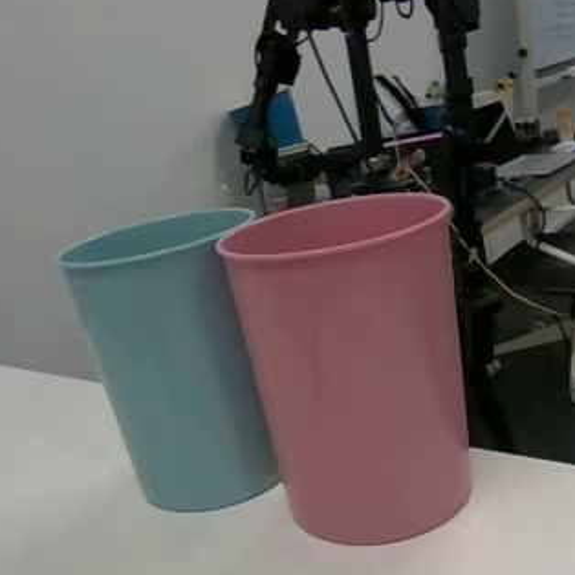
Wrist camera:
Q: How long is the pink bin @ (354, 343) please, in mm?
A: 266 mm
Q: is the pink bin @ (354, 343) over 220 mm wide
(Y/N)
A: N
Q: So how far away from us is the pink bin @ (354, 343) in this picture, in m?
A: 0.455 m
